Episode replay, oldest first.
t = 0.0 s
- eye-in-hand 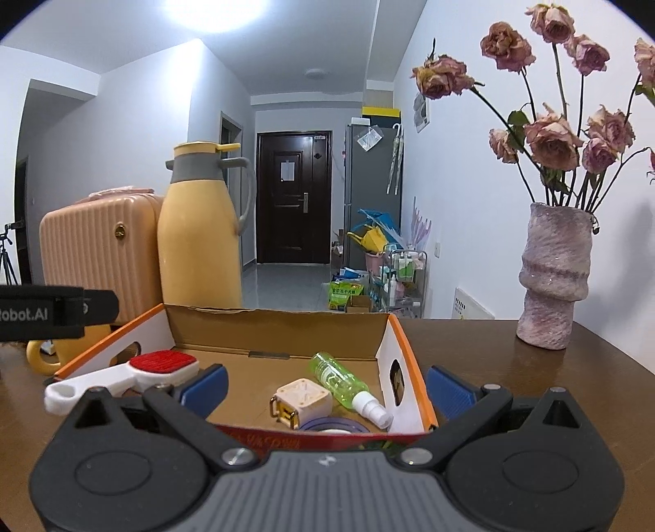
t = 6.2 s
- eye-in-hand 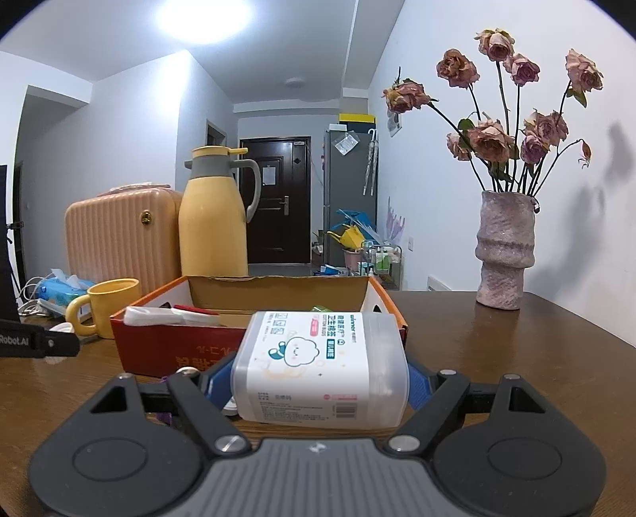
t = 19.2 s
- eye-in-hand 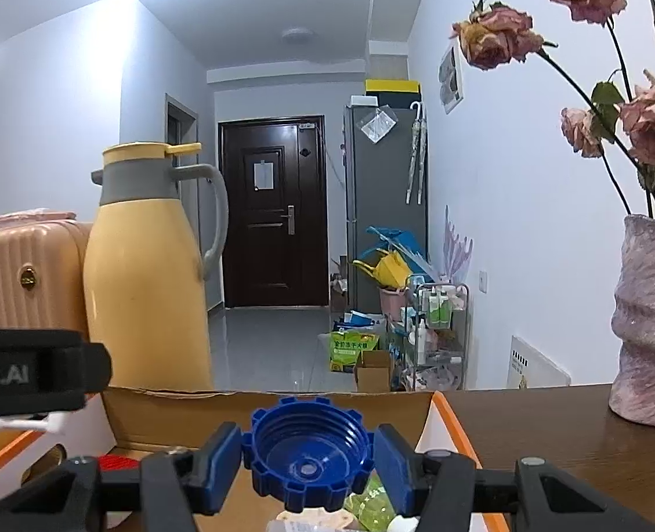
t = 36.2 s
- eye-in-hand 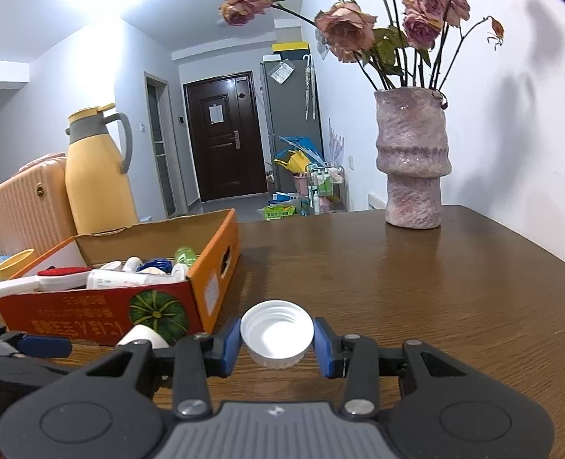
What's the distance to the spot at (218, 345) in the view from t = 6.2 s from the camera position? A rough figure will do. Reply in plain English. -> Measured from the camera, the spot at (218, 345) in the view from t = 6.2 s is 0.3 meters away.
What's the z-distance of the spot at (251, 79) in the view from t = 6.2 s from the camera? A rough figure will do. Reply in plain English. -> From where the picture was taken, the spot at (251, 79) in the view from t = 6.2 s is about 3.1 meters away.
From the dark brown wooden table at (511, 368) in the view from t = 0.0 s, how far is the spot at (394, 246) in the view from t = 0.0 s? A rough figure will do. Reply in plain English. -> Measured in 3D, the distance from the dark brown wooden table at (511, 368) in the view from t = 0.0 s to the spot at (394, 246) in the view from t = 0.0 s is 2.0 meters.
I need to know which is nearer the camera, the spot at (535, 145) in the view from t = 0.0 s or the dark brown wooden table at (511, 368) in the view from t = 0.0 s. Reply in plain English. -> Out of the spot at (535, 145) in the view from t = 0.0 s and the dark brown wooden table at (511, 368) in the view from t = 0.0 s, closest to the camera is the spot at (535, 145) in the view from t = 0.0 s.
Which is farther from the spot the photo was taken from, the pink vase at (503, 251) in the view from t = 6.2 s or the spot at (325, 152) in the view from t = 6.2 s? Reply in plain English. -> In terms of distance to the camera, between the pink vase at (503, 251) in the view from t = 6.2 s and the spot at (325, 152) in the view from t = 6.2 s the larger belongs to the spot at (325, 152) in the view from t = 6.2 s.
